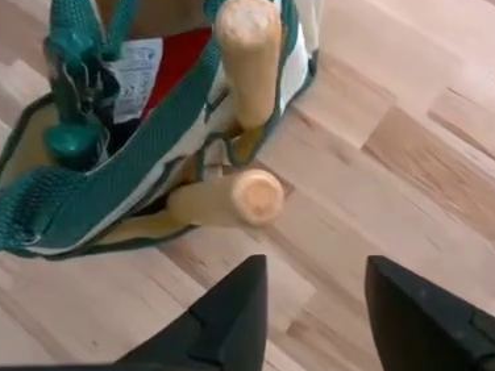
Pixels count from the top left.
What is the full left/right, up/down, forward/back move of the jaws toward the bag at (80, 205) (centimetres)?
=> left: 7.7, up: 0.5 and forward: 3.4
